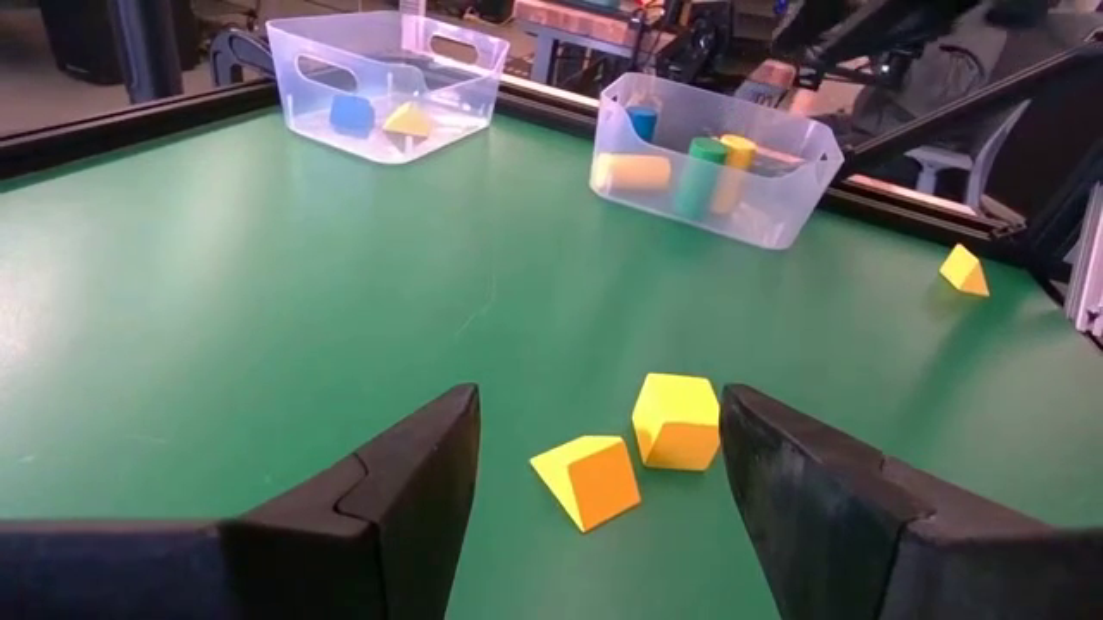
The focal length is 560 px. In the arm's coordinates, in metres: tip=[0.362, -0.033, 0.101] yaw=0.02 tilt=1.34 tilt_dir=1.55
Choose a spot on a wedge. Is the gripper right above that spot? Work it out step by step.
Wedge: at (586, 483)
Going straight down, the gripper lands: below the image
Offset right in the image: about 0.020 m
Offset up in the image: about 0.065 m
Image right, in the arm's axes = (cos(yaw), sin(yaw)) = (cos(0.02), sin(0.02)) = (1.000, 0.020)
Image up, in the arm's axes = (-sin(yaw), cos(yaw)) = (-0.020, 1.000)
Move = offset right * image right + offset up * image up = 0.020 * (1.000, 0.020) + 0.065 * (-0.020, 1.000) = (0.019, 0.065) m
Goal = tip + move = (0.362, -0.033) + (0.019, 0.065) = (0.381, 0.032) m
Distance to move = sqrt(0.019^2 + 0.065^2) = 0.068 m
Lined up (within 0.02 m)? 0.068 >= 0.02, so no
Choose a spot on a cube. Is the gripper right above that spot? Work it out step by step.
Cube: at (678, 422)
Going straight down, the gripper lands: below the image
Offset right in the image: about 0.056 m
Offset up in the image: about 0.089 m
Image right, in the arm's axes = (cos(yaw), sin(yaw)) = (cos(0.02), sin(0.02)) = (1.000, 0.020)
Image up, in the arm's axes = (-sin(yaw), cos(yaw)) = (-0.020, 1.000)
Move = offset right * image right + offset up * image up = 0.056 * (1.000, 0.020) + 0.089 * (-0.020, 1.000) = (0.054, 0.090) m
Goal = tip + move = (0.362, -0.033) + (0.054, 0.090) = (0.416, 0.057) m
Distance to move = sqrt(0.054^2 + 0.090^2) = 0.105 m
Lined up (within 0.02 m)? 0.105 >= 0.02, so no
